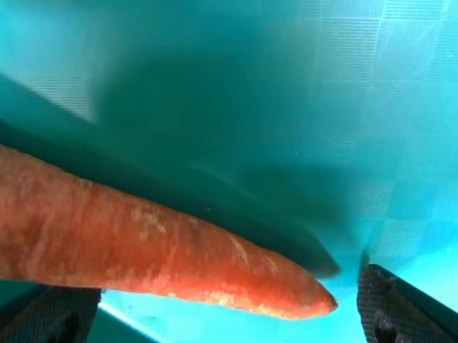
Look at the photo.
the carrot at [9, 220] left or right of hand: Left
